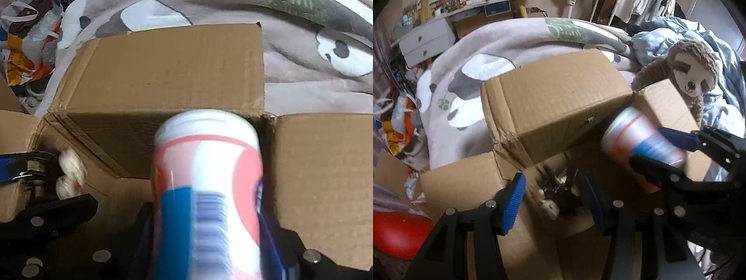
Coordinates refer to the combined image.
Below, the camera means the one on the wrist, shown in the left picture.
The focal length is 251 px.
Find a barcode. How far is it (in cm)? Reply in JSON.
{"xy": [208, 219], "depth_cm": 8.2}
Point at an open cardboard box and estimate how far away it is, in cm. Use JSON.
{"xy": [167, 77], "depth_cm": 16.6}
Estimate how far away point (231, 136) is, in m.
0.104
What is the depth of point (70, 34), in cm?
42.2
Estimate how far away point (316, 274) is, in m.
0.062
